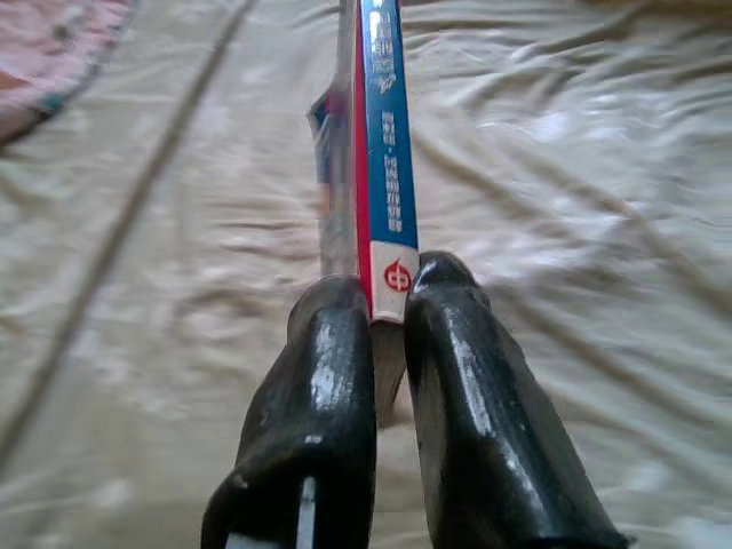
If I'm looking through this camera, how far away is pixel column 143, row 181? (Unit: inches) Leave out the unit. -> 20.9
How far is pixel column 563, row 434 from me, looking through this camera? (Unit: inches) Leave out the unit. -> 2.5
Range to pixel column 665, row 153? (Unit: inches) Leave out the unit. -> 19.2
